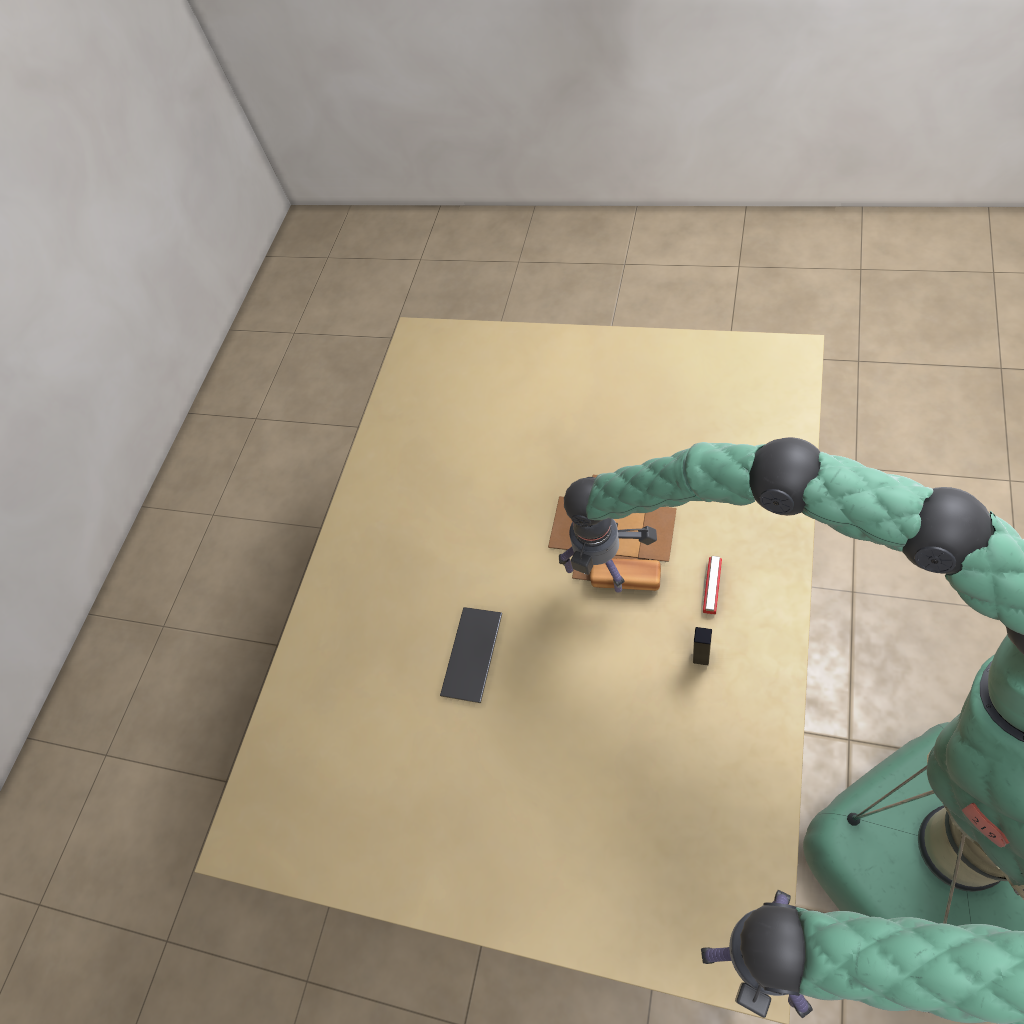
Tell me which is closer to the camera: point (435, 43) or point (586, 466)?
point (586, 466)

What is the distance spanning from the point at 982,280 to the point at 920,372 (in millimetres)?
458

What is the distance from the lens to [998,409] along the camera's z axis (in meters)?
2.468

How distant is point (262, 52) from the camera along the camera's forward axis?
9.741ft

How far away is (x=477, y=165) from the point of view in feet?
10.500

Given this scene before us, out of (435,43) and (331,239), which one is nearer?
(435,43)

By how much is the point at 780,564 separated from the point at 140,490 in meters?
2.305

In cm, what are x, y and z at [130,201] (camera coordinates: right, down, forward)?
(-128.3, -104.4, 269.3)

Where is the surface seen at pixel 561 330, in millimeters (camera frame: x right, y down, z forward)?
(116, -427, 1884)

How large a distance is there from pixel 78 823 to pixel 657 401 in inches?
80.61

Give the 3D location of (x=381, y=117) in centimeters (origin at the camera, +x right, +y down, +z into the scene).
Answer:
(-50.6, -152.8, 310.3)

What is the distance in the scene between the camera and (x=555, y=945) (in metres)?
1.254

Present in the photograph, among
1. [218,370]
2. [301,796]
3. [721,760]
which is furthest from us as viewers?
[218,370]

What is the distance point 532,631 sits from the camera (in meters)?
1.522

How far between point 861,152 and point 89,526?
9.636 ft

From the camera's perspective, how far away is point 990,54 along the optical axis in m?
2.433

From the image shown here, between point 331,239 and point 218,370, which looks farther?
point 331,239

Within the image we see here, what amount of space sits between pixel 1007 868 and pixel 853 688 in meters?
0.991

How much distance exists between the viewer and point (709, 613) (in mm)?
1473

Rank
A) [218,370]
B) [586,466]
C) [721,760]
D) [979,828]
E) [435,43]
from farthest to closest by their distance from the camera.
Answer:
[218,370], [435,43], [586,466], [721,760], [979,828]

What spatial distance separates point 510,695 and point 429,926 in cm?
39.8

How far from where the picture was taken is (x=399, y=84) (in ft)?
9.714

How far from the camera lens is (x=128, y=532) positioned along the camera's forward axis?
284.3cm
